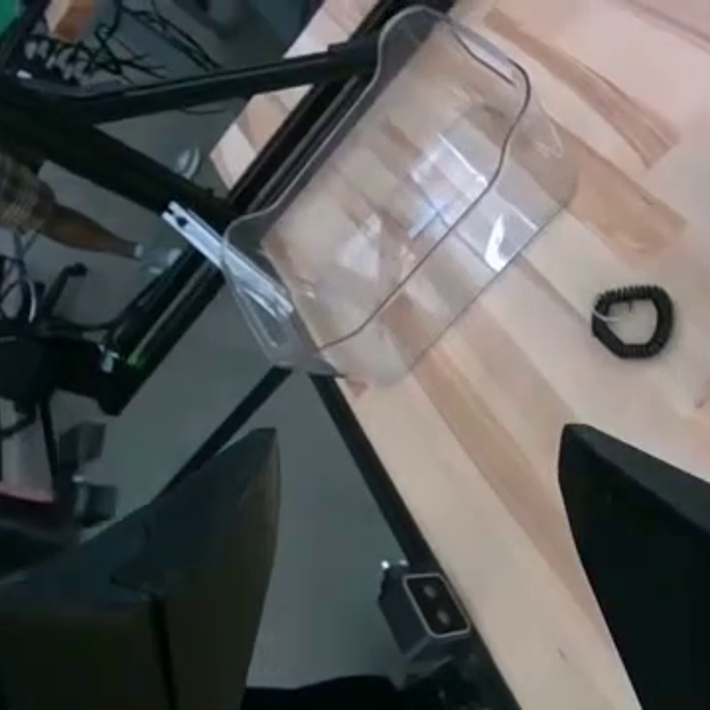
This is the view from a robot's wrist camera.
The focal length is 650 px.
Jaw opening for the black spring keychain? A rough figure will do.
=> 0.05 m.
